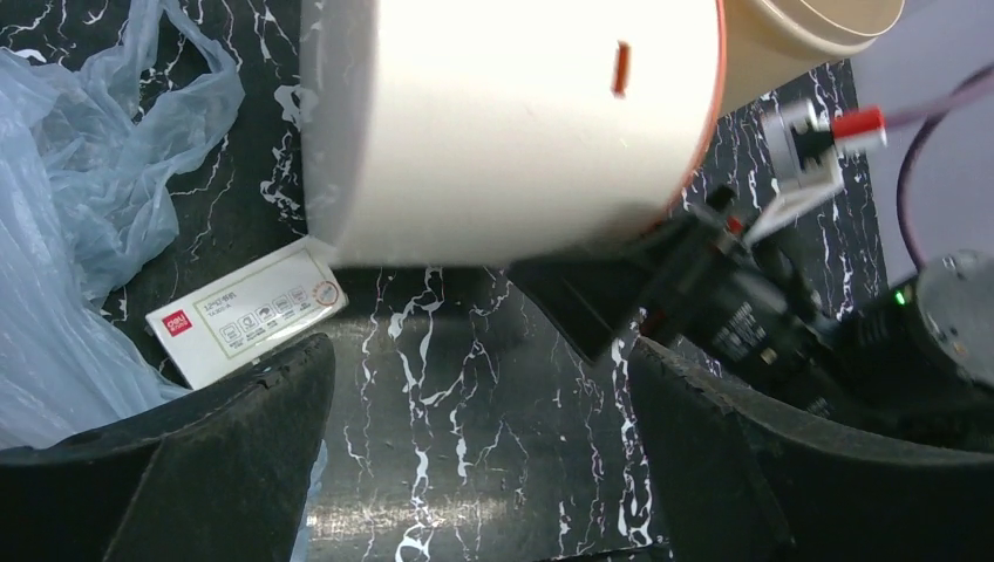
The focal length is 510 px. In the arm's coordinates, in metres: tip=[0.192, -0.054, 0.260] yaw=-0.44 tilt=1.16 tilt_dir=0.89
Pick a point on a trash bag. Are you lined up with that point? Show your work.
Trash bag: at (92, 158)
Spot straight below the gripper: (322, 377)
Offset right in the image ≈ -0.148 m
Offset up in the image ≈ 0.124 m
Image right, in the arm's axes = (cos(yaw), sin(yaw)) = (cos(-0.44), sin(-0.44)) = (0.905, -0.426)
Image up, in the arm's axes = (-sin(yaw), cos(yaw)) = (0.426, 0.905)
Move = offset right · image right + offset up · image up = -0.148 · (0.905, -0.426) + 0.124 · (0.426, 0.905) = (-0.081, 0.175) m
Target = tip + move = (0.192, -0.054) + (-0.081, 0.175) = (0.111, 0.121) m
Length of the move = √((-0.081)² + 0.175²) = 0.193 m
Lined up (within 0.02 m)? 0.193 ≥ 0.02, so no
